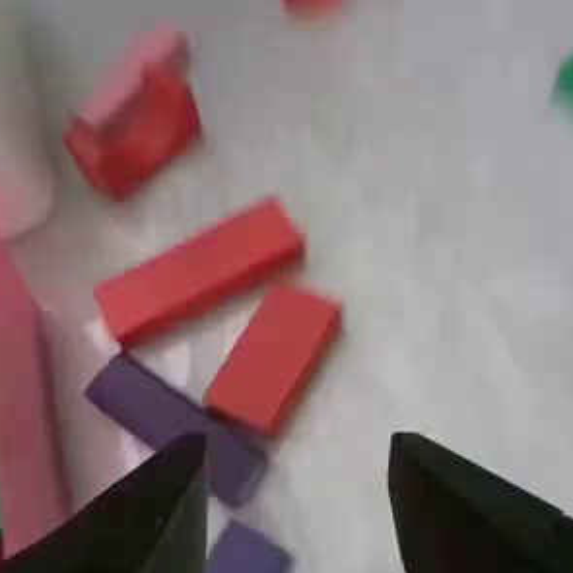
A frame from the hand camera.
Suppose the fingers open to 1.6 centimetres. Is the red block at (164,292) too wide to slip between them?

Yes

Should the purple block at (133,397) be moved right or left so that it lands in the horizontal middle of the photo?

right

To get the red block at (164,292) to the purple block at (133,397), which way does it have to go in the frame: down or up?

down

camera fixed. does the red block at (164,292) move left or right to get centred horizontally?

right

